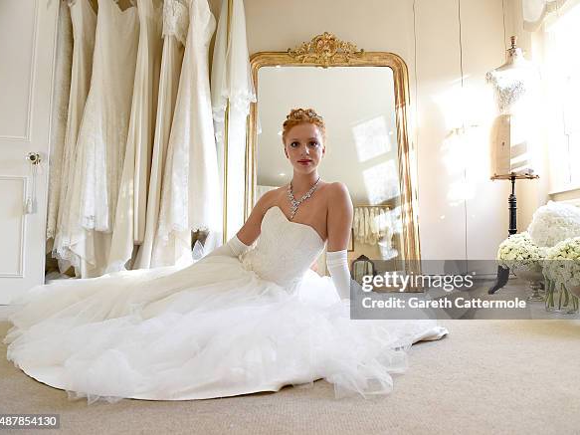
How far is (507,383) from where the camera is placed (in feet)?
3.98

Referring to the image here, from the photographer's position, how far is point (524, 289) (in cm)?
312

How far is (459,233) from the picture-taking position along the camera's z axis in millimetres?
3665

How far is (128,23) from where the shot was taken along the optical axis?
336cm

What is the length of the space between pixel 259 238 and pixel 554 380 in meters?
1.18

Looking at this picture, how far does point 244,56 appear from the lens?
10.8 ft

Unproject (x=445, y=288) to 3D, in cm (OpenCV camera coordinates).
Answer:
(113, 52, 332)

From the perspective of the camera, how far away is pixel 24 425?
3.14ft

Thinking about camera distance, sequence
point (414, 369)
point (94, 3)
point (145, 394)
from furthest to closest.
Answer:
1. point (94, 3)
2. point (414, 369)
3. point (145, 394)

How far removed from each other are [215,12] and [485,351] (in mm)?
3210

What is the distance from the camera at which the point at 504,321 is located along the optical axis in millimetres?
2274

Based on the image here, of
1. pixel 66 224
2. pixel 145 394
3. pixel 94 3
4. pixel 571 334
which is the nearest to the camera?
pixel 145 394

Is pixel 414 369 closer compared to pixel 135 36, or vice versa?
pixel 414 369

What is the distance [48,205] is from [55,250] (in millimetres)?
308

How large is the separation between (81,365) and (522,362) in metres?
1.29

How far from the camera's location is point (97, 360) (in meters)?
1.12

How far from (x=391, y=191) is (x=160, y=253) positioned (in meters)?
1.81

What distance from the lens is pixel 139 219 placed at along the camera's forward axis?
10.2 ft

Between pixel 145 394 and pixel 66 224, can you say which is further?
pixel 66 224

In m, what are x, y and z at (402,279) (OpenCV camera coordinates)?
(0.87, 0.48, 3.54)

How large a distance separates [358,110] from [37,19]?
2359 millimetres

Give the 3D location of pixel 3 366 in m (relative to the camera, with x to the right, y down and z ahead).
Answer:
(-0.88, 0.46, 1.42)

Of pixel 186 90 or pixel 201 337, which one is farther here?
pixel 186 90
